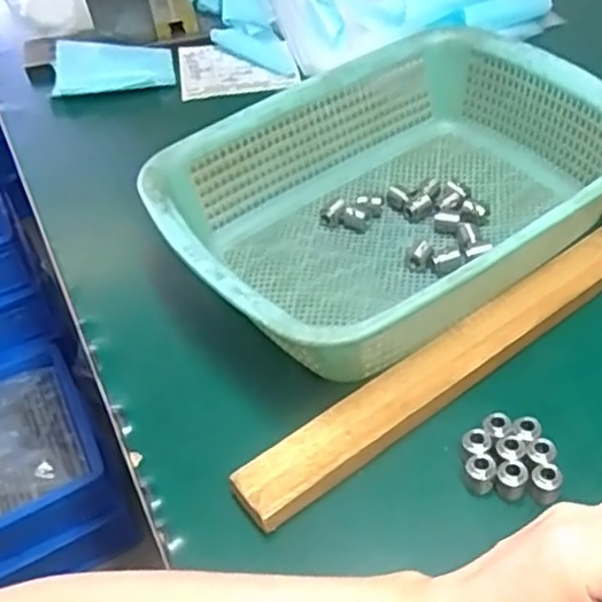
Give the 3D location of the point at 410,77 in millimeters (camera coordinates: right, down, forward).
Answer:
(86, -173, 576)

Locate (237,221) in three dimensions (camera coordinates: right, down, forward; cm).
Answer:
(-4.5, -5.8, 55.3)

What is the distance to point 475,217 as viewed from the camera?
524 millimetres

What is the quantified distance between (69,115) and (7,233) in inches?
18.65

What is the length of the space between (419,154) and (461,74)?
6.8 centimetres

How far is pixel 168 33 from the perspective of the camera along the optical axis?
772 mm

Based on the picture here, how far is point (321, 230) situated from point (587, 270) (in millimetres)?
191

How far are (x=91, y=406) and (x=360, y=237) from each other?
74.9cm

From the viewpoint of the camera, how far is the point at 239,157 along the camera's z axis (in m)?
0.531

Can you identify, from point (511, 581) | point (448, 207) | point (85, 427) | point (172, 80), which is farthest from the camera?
point (85, 427)

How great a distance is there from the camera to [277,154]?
21.64 inches

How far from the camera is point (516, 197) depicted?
1.780ft

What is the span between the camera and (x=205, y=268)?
41.8 cm

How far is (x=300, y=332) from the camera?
0.379 metres

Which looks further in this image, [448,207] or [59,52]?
[59,52]

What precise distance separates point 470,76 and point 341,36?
8.19 inches

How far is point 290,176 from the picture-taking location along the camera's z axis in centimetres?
56.3

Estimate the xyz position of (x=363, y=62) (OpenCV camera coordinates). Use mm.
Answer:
(48, -175, 553)

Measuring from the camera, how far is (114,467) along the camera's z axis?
1.073 m

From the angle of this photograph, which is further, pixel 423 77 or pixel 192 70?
pixel 192 70

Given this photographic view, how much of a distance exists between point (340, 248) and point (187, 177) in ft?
0.370

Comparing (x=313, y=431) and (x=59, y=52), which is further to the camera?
(x=59, y=52)

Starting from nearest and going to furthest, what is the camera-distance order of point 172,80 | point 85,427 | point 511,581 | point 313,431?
1. point 511,581
2. point 313,431
3. point 172,80
4. point 85,427
